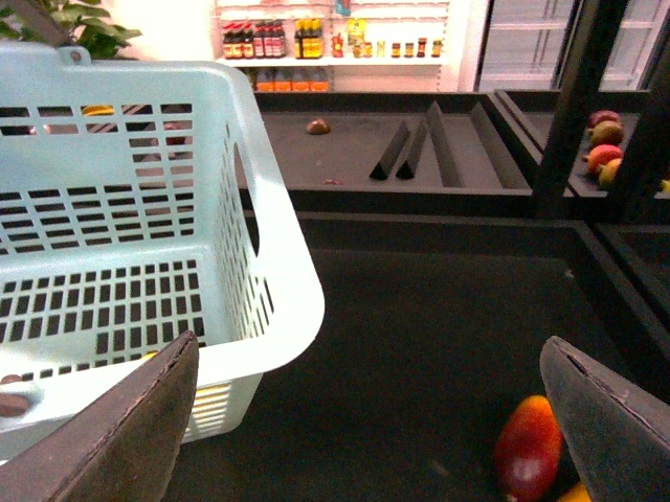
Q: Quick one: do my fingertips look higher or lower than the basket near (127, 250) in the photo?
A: Lower
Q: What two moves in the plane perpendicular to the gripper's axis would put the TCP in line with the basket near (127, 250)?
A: 22.4 cm left, 14.0 cm down
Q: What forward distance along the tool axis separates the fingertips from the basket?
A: Around 29.8 cm
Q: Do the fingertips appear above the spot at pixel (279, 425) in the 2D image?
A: Yes
